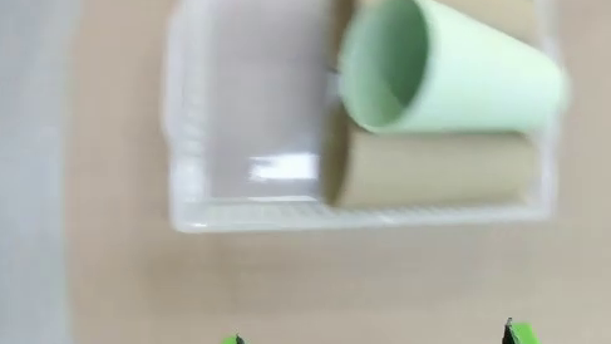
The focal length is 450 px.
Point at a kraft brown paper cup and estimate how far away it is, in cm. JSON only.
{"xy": [368, 171], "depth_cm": 29.8}
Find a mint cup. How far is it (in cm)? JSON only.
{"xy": [463, 80], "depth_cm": 26.0}
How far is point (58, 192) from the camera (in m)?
0.86
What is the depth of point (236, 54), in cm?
35.4
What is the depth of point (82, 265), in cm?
33.4
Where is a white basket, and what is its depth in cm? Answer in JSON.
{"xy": [249, 96], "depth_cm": 36.0}
